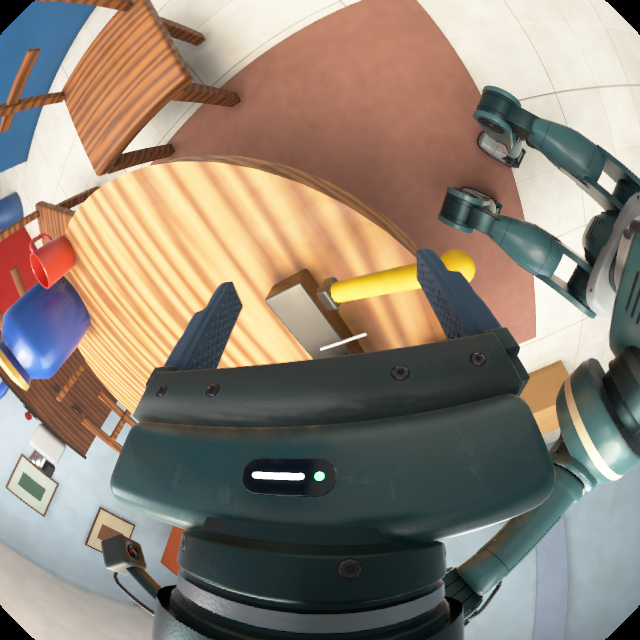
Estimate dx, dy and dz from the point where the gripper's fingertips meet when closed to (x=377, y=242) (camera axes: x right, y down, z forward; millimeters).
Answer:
(66, -67, 139)

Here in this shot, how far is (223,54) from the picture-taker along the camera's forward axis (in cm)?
60.0

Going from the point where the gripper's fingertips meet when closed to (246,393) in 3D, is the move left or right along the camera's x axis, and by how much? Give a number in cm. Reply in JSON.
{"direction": "left", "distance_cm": 2.1}

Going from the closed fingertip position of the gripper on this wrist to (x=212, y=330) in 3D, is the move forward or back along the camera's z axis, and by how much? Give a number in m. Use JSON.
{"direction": "back", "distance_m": 0.028}

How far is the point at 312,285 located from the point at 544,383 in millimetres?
1846

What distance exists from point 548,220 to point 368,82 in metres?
0.979

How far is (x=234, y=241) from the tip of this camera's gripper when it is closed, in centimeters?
21.8

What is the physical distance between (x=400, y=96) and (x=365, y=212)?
2.676 ft

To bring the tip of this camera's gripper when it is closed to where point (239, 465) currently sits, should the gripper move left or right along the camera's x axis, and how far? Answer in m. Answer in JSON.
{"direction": "left", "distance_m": 0.019}

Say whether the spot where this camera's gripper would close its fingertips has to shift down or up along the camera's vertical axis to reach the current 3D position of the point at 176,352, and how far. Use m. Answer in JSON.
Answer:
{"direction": "down", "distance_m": 0.039}

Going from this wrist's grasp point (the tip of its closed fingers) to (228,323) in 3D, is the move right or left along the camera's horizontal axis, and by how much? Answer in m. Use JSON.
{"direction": "left", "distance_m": 0.054}

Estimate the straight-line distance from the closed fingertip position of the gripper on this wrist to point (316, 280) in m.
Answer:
0.188

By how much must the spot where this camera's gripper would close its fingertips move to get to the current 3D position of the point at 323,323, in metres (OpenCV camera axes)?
(0.002, 0.029, 0.178)

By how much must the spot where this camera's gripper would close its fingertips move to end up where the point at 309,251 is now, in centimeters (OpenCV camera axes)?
(-1.5, -6.0, 16.1)

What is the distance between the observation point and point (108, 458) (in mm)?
2267

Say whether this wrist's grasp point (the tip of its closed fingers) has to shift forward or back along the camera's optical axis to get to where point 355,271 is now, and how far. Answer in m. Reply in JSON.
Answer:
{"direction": "forward", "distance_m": 0.168}

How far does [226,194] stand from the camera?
27.8 centimetres

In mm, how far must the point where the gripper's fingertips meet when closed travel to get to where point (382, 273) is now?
72

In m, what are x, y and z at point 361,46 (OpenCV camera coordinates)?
(0.151, -0.994, 0.549)

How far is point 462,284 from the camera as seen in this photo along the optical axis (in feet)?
0.333
